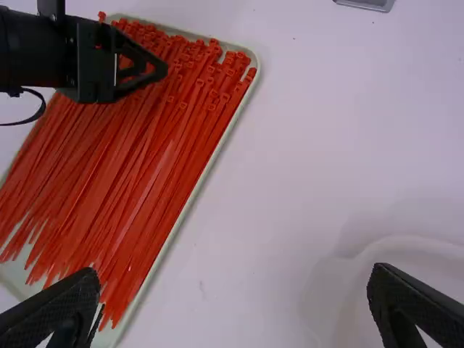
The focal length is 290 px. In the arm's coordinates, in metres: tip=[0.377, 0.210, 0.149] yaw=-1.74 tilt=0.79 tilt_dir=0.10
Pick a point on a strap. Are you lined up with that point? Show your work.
Strap: pixel (39, 112)
Where the gripper would land if it went straight down: (287, 271)
Offset right in the image ~ -0.322 m
Offset up in the image ~ 0.207 m
Image right, in the arm's axes = (cos(yaw), sin(yaw)) = (cos(-1.74), sin(-1.74)) = (-0.168, -0.986)
Image up, in the arm's axes = (-sin(yaw), cos(yaw)) = (0.986, -0.168)
Move = offset right * image right + offset up * image up = -0.322 * (-0.168, -0.986) + 0.207 * (0.986, -0.168) = (0.258, 0.283) m
New position = tip + move = (0.377, 0.210) + (0.258, 0.283) = (0.635, 0.493) m
Length of the move = sqrt(0.258**2 + 0.283**2) = 0.383 m
Lined up (within 0.02 m)? 0.383 >= 0.02, so no
